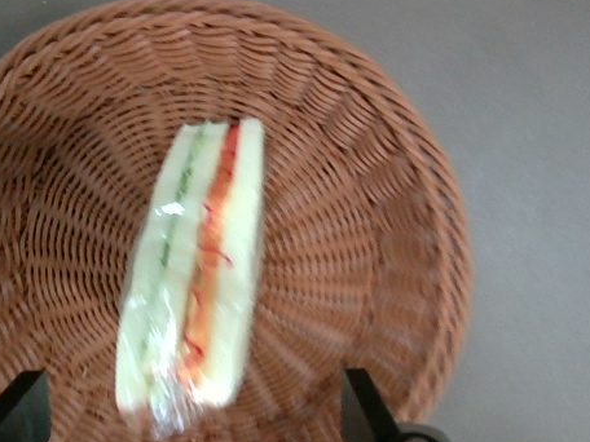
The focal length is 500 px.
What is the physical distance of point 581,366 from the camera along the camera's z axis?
0.331 meters

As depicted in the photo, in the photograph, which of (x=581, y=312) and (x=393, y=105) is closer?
(x=393, y=105)

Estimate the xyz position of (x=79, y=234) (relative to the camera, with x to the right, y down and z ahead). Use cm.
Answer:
(-13.0, 0.8, 29.4)

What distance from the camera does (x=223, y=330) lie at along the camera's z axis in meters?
0.205

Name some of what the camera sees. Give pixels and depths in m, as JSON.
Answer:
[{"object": "sandwich", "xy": [196, 261], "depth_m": 0.216}]

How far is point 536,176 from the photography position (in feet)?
1.008

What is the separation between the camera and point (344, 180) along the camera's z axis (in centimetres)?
29.7

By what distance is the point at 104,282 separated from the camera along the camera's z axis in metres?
0.302

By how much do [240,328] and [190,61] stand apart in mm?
141

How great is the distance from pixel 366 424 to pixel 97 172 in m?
0.222

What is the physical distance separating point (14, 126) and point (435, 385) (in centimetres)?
26.0

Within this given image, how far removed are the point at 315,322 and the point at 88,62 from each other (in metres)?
0.195

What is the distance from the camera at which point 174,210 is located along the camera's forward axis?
0.231 meters

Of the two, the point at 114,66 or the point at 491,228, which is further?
the point at 491,228

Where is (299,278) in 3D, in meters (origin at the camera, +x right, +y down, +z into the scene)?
(0.002, 0.035, 0.307)

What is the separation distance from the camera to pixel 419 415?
11.00 inches

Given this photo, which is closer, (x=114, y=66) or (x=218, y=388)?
(x=218, y=388)

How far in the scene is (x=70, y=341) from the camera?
0.305 metres
